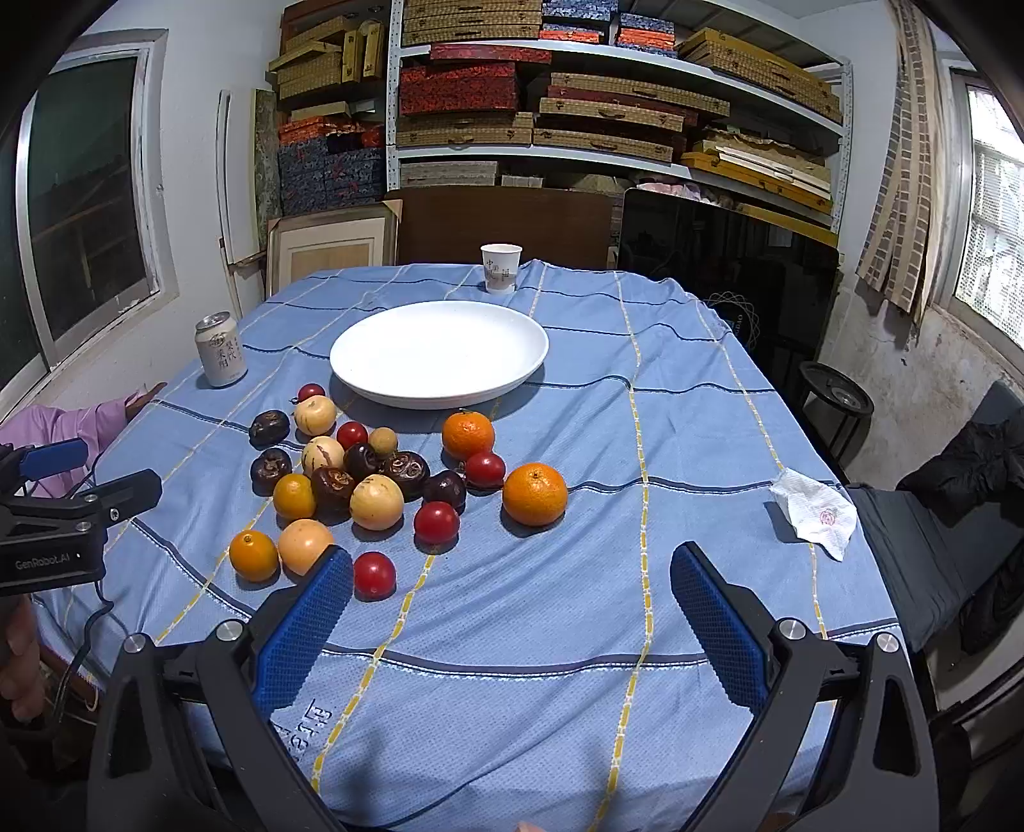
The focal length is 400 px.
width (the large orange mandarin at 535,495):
5 cm
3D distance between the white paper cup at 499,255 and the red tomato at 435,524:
52 cm
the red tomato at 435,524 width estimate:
3 cm
